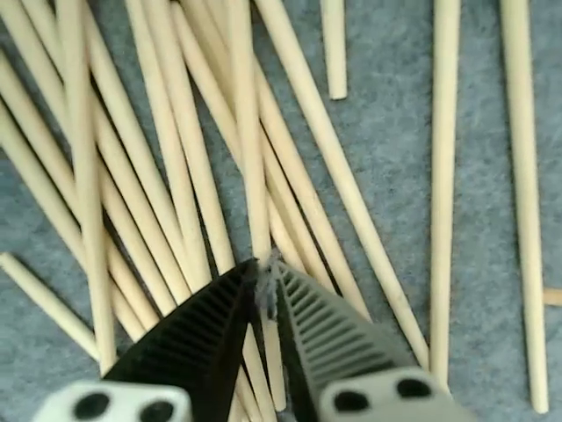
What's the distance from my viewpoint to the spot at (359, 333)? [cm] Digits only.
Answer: 9.3
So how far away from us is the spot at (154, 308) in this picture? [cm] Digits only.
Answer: 13.7
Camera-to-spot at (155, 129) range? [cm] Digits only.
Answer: 10.8
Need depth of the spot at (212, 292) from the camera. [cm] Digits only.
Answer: 10.9
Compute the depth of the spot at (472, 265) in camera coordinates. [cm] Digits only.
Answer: 12.8
